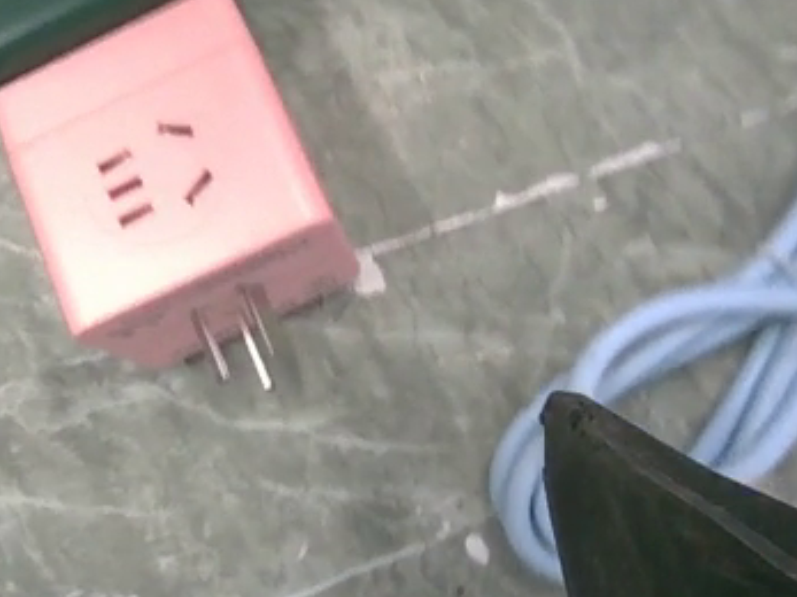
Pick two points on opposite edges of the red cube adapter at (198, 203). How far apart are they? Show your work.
True size ≈ 5.8 cm
Edge pixels: (51, 273), (304, 154)
Apparent size = sqrt((304 - 51)^2 + (273 - 154)^2) = 280 px
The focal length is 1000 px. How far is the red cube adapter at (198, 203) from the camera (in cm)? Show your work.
Depth = focal length * true size / apparent size = 1000 * 5.8 / 280 = 20.7 cm
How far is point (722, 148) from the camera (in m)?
0.26
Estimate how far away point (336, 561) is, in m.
0.27
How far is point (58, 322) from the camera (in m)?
0.28
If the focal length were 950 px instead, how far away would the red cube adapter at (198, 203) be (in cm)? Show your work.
Depth = focal length * true size / apparent size = 950 * 5.8 / 280 = 19.7 cm
